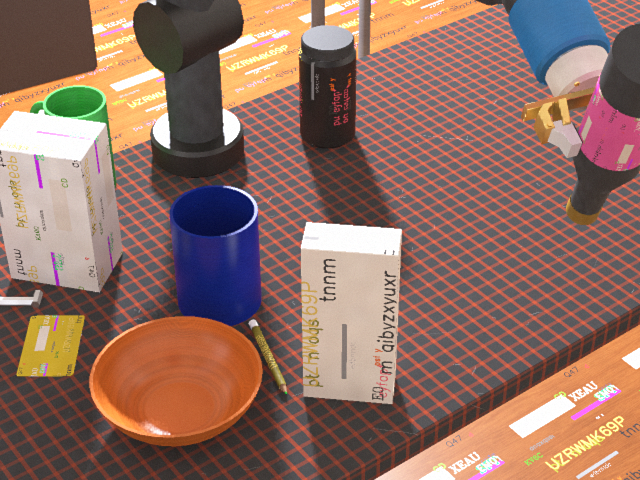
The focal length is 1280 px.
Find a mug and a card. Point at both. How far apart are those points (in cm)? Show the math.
Mug: pixel (216, 262), depth ≈ 121.7 cm
Card: pixel (51, 346), depth ≈ 124.7 cm
Difference in the image plane ≈ 18.3 cm
Depth difference = 124.7 - 121.7 = 3.0 cm
Distance = √(difference in the image plane² + depth difference²) = √(18.3² + 3.0²) = 18.5 cm
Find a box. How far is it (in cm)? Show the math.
Position in the image: (350, 311)
Opposite edges: (302, 311), (397, 315)
Apparent size = √((397 - 302)² + (315 - 311)²) = 95 px
True size ≈ 8.4 cm
Distance from the camera = focal length × true size / apparent size = 1280 × 8.4 / 95 = 113.2 cm
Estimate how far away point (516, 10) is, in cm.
110.4
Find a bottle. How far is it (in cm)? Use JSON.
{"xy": [609, 131], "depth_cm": 100.3}
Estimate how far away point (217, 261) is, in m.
1.22
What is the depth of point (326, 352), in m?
1.15
